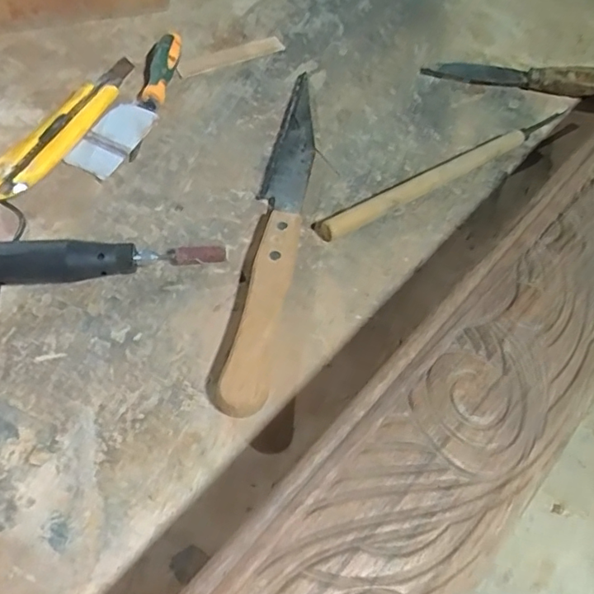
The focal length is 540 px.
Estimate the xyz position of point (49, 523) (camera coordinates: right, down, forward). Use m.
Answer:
(-0.128, 0.118, 0.278)

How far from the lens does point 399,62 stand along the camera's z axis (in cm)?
51.1

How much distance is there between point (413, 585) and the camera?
242mm

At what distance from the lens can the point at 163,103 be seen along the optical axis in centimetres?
44.5

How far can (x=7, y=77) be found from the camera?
1.534 feet

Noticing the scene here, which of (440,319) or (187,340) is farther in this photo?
(187,340)

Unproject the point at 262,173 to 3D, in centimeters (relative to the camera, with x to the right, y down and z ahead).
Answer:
(-2.6, -9.5, 41.4)

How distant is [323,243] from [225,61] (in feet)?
0.73

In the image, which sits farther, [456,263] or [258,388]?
[456,263]

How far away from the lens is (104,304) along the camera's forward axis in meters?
0.35

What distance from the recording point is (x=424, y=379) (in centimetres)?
28.1

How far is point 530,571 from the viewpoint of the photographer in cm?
27.2

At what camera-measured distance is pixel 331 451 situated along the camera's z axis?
0.26 meters

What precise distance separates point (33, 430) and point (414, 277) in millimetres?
254

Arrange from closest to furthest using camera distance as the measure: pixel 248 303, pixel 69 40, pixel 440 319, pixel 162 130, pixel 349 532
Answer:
pixel 349 532 < pixel 440 319 < pixel 248 303 < pixel 162 130 < pixel 69 40

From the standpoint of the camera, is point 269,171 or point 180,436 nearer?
point 180,436

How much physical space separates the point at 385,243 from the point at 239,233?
0.10m

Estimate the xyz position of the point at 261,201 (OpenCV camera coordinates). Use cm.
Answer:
(-2.7, -7.1, 39.8)

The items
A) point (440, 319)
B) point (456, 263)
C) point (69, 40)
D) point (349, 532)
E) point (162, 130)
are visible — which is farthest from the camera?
point (69, 40)

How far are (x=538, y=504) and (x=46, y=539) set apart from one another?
0.26 m

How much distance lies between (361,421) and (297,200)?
0.610ft

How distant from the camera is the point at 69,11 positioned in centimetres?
49.4
